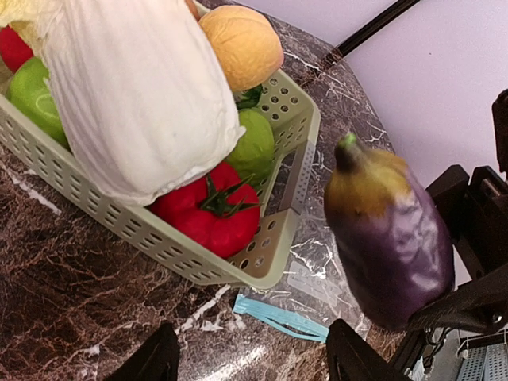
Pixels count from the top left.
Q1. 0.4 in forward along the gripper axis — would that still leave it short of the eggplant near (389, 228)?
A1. yes

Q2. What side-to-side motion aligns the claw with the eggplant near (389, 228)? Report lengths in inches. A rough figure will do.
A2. I'd say 2 in right.

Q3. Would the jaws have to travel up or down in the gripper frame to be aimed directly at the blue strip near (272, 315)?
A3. Shift down.

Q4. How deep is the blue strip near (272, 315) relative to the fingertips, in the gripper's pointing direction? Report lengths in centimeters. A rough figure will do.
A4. Around 11 cm forward.

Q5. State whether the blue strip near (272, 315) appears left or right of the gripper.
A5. Looks like right.

